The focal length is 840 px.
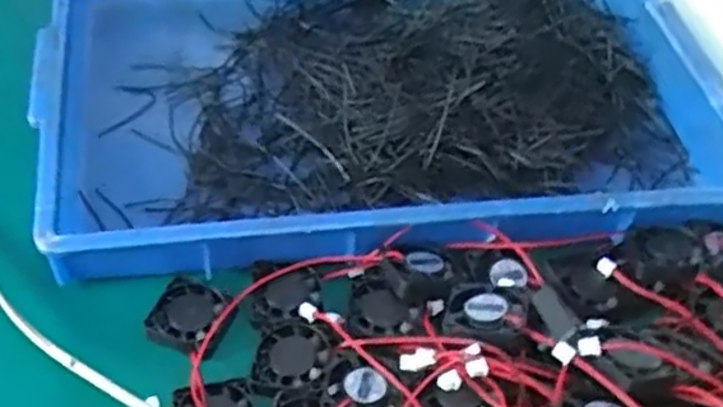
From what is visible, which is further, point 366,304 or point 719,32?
point 719,32

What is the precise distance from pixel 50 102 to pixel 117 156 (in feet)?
0.187

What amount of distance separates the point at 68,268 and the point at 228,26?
25.9cm

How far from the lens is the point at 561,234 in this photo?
1.620ft

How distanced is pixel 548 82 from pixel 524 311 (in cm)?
20.2

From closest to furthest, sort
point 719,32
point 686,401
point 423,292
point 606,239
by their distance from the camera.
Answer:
point 686,401, point 423,292, point 606,239, point 719,32

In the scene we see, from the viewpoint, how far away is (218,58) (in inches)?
24.04

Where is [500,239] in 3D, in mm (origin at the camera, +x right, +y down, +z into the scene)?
(78, 21, 488)

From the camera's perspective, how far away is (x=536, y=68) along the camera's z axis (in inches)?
23.19

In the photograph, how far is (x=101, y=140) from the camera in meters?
0.547

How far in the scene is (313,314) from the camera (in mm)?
455

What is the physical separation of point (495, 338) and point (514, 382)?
0.029 meters

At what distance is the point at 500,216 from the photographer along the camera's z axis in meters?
0.481

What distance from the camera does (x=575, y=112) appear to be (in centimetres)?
56.5

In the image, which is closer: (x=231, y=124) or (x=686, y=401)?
(x=686, y=401)

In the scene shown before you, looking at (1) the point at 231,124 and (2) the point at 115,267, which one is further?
(1) the point at 231,124

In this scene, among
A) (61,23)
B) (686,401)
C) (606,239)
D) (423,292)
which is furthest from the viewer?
(61,23)

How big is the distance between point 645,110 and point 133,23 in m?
0.378

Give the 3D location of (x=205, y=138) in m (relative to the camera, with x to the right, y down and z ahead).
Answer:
(-0.101, -0.042, 0.541)

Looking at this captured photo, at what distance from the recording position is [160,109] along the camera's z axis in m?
0.571

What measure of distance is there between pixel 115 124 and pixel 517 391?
317 mm

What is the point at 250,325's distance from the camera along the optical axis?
1.515ft

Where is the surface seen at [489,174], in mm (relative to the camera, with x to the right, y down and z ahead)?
(78, -18, 529)
